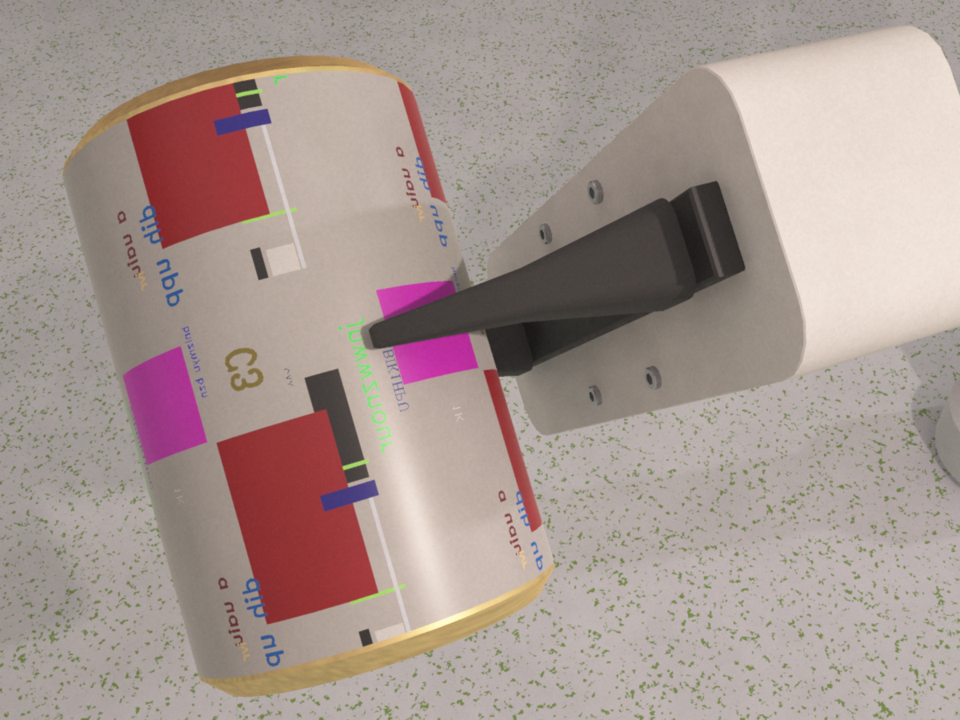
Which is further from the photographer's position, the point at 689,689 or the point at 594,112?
the point at 594,112

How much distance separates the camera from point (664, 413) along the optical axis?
0.55m

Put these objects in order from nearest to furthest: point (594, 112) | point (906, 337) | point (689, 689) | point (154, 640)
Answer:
point (906, 337)
point (689, 689)
point (154, 640)
point (594, 112)

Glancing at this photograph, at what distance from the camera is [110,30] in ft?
2.87

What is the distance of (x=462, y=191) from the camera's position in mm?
696

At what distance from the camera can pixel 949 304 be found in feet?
0.56

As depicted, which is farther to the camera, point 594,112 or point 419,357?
point 594,112

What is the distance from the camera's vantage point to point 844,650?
45.7 centimetres

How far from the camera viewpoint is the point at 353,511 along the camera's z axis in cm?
17.7

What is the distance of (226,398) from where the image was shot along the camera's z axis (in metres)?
0.18

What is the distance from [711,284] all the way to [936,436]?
0.40m

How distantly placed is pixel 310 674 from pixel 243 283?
68mm

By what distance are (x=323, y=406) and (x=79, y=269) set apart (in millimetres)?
541

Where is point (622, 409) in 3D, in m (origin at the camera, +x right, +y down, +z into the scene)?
(0.033, 0.011, 0.236)

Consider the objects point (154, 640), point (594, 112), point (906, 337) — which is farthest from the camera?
point (594, 112)

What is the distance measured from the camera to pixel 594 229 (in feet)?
0.74

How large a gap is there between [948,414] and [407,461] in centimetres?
40.7

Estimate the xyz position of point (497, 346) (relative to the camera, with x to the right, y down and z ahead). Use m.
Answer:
(0.004, -0.004, 0.265)

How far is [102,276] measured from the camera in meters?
0.19

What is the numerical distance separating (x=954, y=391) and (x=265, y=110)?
1.413 ft

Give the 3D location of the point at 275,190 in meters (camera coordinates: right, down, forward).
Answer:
(-0.036, -0.030, 0.181)

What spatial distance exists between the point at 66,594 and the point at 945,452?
17.12 inches

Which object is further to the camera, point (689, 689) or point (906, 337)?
point (689, 689)
